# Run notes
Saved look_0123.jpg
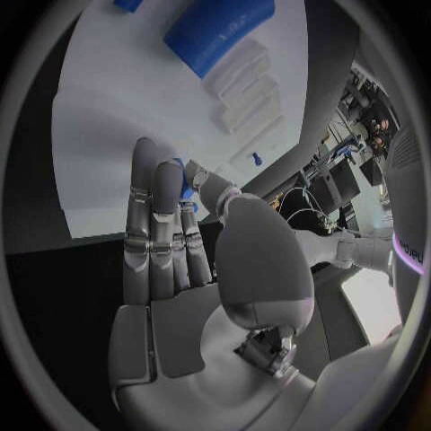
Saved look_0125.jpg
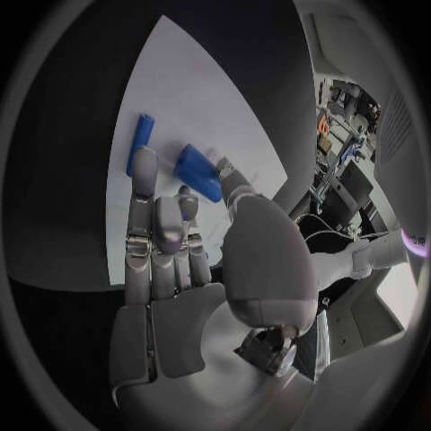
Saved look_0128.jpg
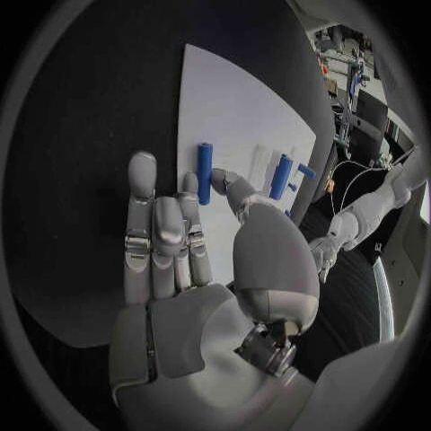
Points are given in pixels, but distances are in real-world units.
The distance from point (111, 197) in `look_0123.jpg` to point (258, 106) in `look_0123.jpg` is 0.205 meters.
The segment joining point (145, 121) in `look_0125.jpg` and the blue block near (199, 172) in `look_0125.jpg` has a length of 0.063 meters.
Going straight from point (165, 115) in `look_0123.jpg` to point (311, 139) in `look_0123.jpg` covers 0.416 meters.
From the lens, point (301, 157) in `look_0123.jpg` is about 0.391 meters away.
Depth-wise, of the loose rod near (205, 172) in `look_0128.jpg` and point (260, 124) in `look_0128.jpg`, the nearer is the loose rod near (205, 172) in `look_0128.jpg`.
